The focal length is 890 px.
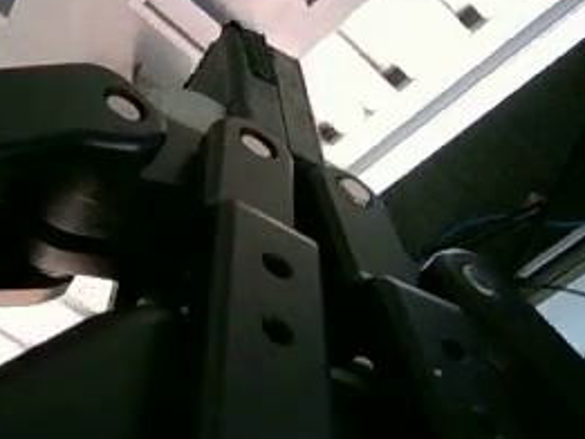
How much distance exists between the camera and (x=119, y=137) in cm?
10.8

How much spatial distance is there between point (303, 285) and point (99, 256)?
31mm

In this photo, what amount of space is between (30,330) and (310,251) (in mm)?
393

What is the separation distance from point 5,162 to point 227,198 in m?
0.026

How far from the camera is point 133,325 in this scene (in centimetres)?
8.8

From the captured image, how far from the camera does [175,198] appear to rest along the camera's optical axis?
4.50 inches

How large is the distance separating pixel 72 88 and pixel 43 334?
0.381 metres

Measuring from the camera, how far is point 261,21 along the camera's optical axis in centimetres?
35.9

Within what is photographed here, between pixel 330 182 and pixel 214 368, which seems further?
pixel 330 182

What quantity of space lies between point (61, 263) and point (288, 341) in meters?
0.038

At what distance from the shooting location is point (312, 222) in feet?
0.408

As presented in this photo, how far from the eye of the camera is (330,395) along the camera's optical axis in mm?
84

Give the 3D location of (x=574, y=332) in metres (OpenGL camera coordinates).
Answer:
(0.454, -0.181, -1.527)

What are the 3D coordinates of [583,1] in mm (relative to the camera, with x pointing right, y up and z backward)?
(120, 91, -378)

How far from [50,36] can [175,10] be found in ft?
0.182

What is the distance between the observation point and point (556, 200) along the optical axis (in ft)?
4.487

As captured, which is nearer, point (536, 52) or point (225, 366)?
point (225, 366)

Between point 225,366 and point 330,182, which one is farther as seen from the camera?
point 330,182

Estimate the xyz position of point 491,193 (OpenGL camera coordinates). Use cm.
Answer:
(31.2, 4.3, -145.4)

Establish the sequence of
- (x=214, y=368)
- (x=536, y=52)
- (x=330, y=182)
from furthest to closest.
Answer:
(x=536, y=52), (x=330, y=182), (x=214, y=368)

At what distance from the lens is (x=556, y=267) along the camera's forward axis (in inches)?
56.10

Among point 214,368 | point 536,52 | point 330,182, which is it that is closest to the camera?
point 214,368

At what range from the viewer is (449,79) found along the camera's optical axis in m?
0.394
